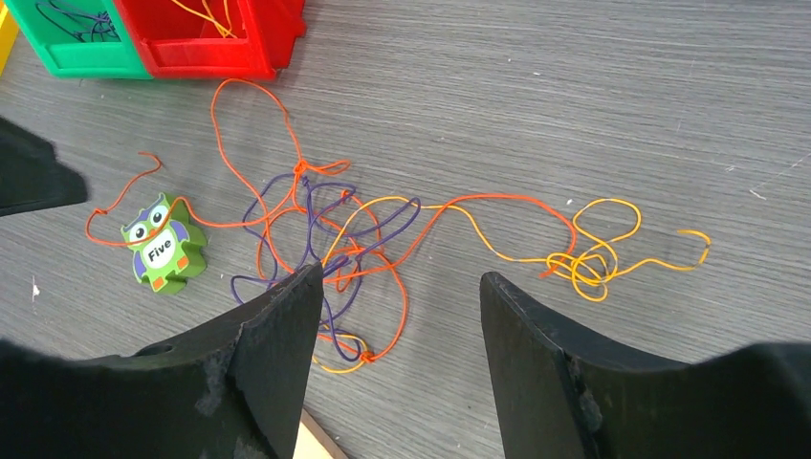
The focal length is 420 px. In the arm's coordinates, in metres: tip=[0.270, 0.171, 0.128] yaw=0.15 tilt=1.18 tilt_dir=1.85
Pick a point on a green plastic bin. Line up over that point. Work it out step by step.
Green plastic bin: at (75, 59)
Where the gripper would land: (458, 307)
Gap right in the picture ≈ -0.321 m
Gap up in the picture ≈ 0.217 m
Picture right, in the arm's axes = (cos(yaw), sin(yaw)) = (cos(0.15), sin(0.15)) = (0.989, 0.149)
Picture up, in the arm's axes = (-sin(yaw), cos(yaw)) = (-0.149, 0.989)
Move = gap right × picture right + gap up × picture up = -0.321 × (0.989, 0.149) + 0.217 × (-0.149, 0.989) = (-0.350, 0.167) m
Target = tip + move = (0.270, 0.171) + (-0.350, 0.167) = (-0.080, 0.338) m
Length of the move = √((-0.350)² + 0.167²) = 0.388 m
Lined up already (within 0.02 m)? 0.388 ≥ 0.02, so no
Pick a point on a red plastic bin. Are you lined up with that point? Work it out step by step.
Red plastic bin: at (184, 50)
Where the gripper would land: (458, 307)
Gap right in the picture ≈ -0.195 m
Gap up in the picture ≈ 0.194 m
Picture right, in the arm's axes = (cos(yaw), sin(yaw)) = (cos(0.15), sin(0.15)) = (0.989, 0.149)
Picture up, in the arm's axes = (-sin(yaw), cos(yaw)) = (-0.149, 0.989)
Move = gap right × picture right + gap up × picture up = -0.195 × (0.989, 0.149) + 0.194 × (-0.149, 0.989) = (-0.222, 0.163) m
Target = tip + move = (0.270, 0.171) + (-0.222, 0.163) = (0.048, 0.334) m
Length of the move = √((-0.222)² + 0.163²) = 0.275 m
Lined up (within 0.02 m)? 0.275 ≥ 0.02, so no
